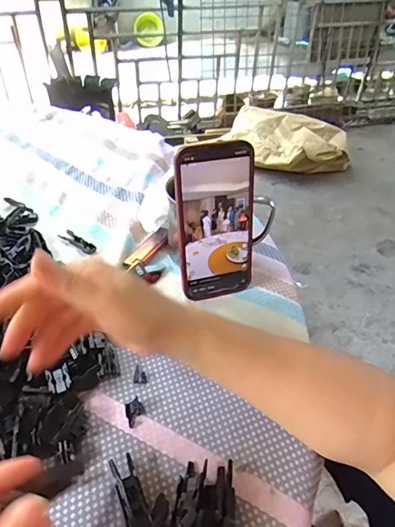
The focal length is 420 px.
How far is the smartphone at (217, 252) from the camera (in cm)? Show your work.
Edges: (213, 142), (213, 298)
Physical size across the line of sight ~ 15.3 cm
Size in pixels = 298 - 142 = 156 px
Depth = focal length * physical size / size in pixels = 420 * 15.3 / 156 = 41.2 cm
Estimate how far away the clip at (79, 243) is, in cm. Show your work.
Edges: (59, 234), (91, 254)
Physical size across the line of sight ~ 4.6 cm
Size in pixels = sqrt((91 - 59)**2 + (254 - 234)**2) = 38 px
Depth = focal length * physical size / size in pixels = 420 * 4.6 / 38 = 50.8 cm
